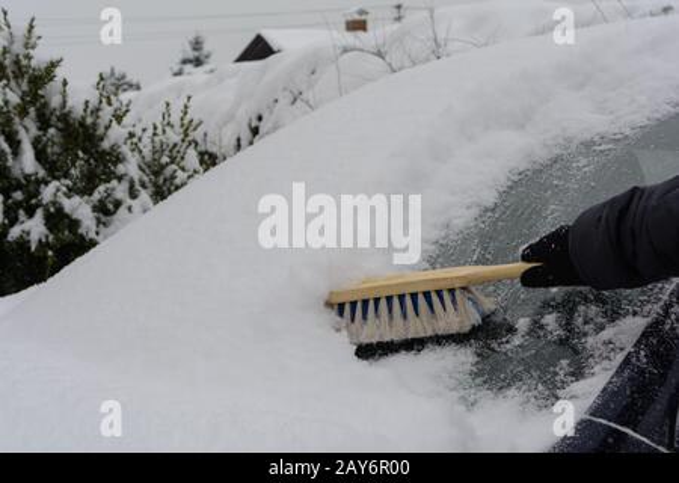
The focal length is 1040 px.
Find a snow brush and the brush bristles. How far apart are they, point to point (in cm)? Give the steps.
Snow brush: pixel (417, 307), depth ≈ 143.9 cm
Brush bristles: pixel (414, 316), depth ≈ 142.1 cm
Offset in the image plane ≈ 1.3 cm
Depth offset = 143.9 - 142.1 = 1.8 cm
Total distance = √(offset in the image plane² + depth offset²) = √(1.3² + 1.8²) = 2.2 cm
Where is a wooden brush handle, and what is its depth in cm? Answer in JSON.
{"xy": [429, 281], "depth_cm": 144.2}
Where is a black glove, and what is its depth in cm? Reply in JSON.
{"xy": [551, 261], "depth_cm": 131.8}
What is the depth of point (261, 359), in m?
1.348
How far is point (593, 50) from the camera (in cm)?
173.0
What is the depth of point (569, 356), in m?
1.250
